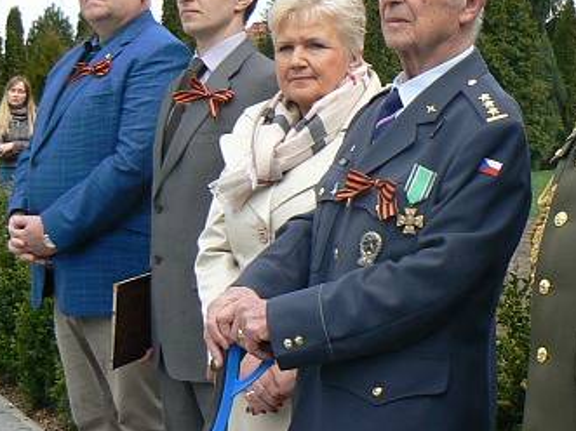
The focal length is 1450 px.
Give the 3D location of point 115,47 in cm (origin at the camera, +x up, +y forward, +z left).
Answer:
(60, 524, 61)

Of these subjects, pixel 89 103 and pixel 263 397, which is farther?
pixel 89 103

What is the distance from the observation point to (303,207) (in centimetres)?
402

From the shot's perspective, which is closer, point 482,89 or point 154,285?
point 482,89

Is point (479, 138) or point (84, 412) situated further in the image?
point (84, 412)

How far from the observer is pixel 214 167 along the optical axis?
463 centimetres

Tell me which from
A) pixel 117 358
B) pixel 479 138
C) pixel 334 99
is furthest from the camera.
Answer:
pixel 117 358

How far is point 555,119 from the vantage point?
32.5 metres

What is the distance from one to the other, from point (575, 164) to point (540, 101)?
29237 mm

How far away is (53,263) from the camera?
17.7 feet

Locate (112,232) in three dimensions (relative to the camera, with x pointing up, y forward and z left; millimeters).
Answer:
(-58, 5181, 612)

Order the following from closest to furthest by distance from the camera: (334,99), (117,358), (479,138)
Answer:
(479,138) < (334,99) < (117,358)

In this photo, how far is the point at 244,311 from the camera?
319 centimetres

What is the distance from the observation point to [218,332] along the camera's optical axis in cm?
334

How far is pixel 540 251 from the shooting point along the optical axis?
2799 mm

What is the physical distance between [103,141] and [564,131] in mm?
28910

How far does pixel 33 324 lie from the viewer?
8.51 meters

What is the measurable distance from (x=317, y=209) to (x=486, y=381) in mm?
577

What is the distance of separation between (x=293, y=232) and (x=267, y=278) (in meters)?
0.15

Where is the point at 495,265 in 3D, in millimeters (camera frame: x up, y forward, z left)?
(-108, 3109, -447)

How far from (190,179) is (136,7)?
928mm

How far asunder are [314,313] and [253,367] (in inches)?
27.0

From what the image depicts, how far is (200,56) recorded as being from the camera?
4807 mm
